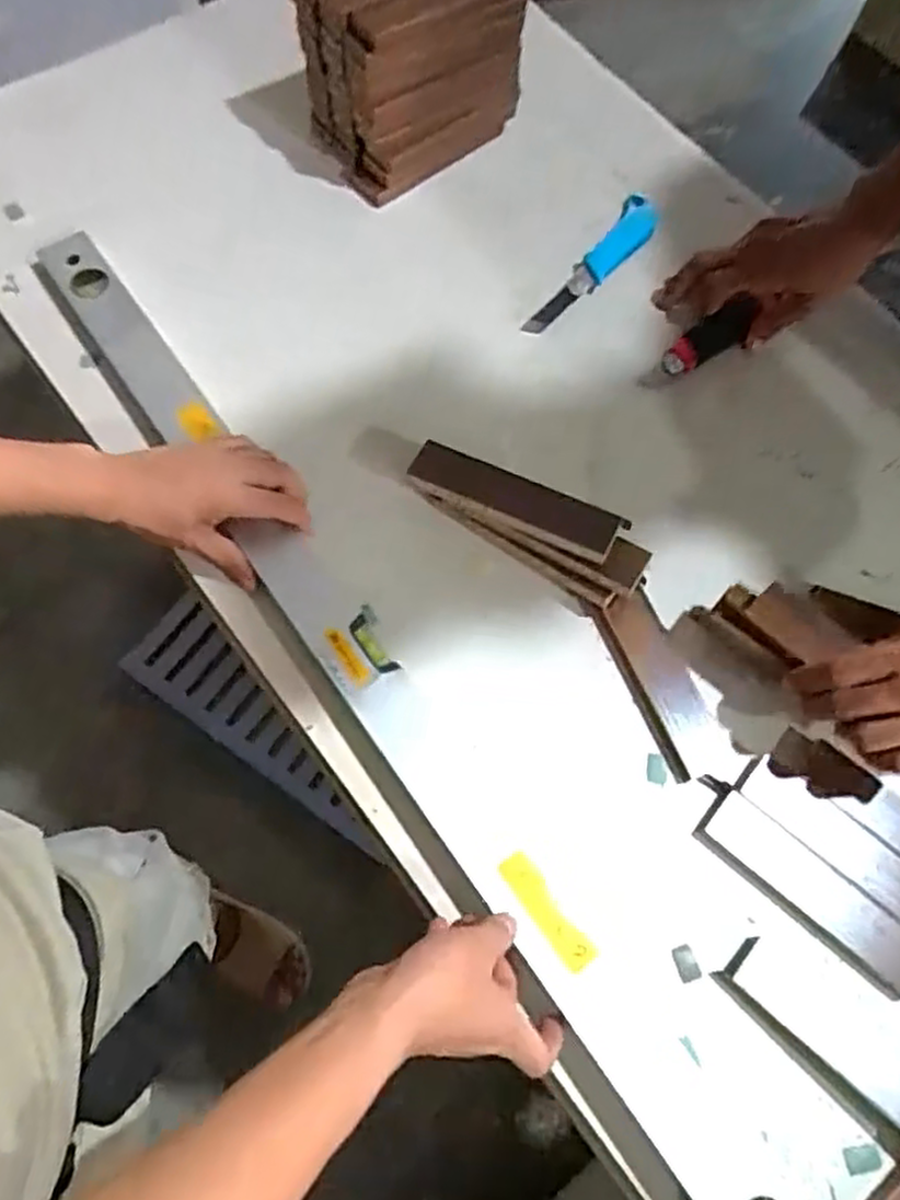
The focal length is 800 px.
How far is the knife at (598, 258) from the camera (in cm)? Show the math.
Edges: (647, 199), (536, 334)
Actual size across the view ≈ 16.4 cm
Size in the image = √((647 - 536)² + (334 - 199)²) = 175 px
Distance = focal length × actual size / size in the image = 800 × 16.4 / 175 = 75.0 cm
